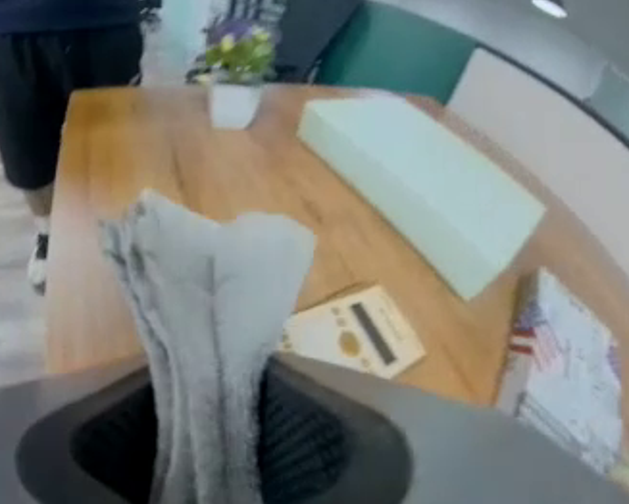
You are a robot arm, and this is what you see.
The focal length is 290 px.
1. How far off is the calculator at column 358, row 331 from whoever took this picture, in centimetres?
25.2 centimetres
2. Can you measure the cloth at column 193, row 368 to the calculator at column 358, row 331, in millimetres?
185 millimetres
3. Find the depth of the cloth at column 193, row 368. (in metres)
0.084 metres
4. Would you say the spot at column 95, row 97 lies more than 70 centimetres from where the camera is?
no
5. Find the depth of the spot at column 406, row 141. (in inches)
16.0 inches
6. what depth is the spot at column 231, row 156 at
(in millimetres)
351 millimetres
